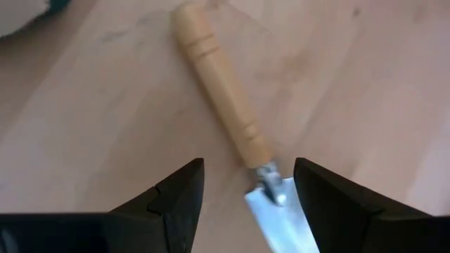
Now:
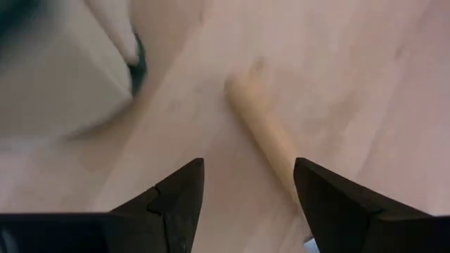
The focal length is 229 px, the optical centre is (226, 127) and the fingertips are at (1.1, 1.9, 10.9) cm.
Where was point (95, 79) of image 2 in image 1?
out of view
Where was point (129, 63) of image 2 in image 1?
out of view
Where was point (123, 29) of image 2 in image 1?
out of view
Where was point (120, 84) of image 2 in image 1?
out of view
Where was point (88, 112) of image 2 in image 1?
out of view
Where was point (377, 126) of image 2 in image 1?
[325, 87]
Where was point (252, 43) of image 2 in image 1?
out of view
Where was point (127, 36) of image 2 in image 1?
out of view
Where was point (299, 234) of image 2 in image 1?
[242, 185]
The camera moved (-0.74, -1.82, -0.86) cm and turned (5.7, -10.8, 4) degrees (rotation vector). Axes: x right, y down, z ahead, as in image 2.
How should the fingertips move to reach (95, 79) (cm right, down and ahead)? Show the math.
In image 1: out of view, so can't triangulate
Estimated depth ≈ 10.8 cm
Right of the camera = (x - centre x) · depth / focal length = (95 - 226) · 10.8 / 229 = -6.2 cm
Down from the camera = (y - centre y) · depth / focal length = (79 - 127) · 10.8 / 229 = -2.3 cm
From the fingertips = (right, down, depth) - fingertips = (-6.2, -2.3, 10.8) - (1.1, 1.9, 10.9) = (-7.3, -4.2, -0.1) cm
Between the fingers? no
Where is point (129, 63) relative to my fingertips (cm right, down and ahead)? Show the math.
In image 1: out of view, so can't triangulate
Estimated depth ≈ 13.0 cm
Right of the camera = (x - centre x) · depth / focal length = (129 - 226) · 13.0 / 229 = -5.5 cm
Down from the camera = (y - centre y) · depth / focal length = (63 - 127) · 13.0 / 229 = -3.6 cm
From the fingertips = (right, down, depth) - fingertips = (-5.5, -3.6, 13.0) - (1.1, 1.9, 10.9) = (-6.6, -5.5, 2.1) cm
Between the fingers? no
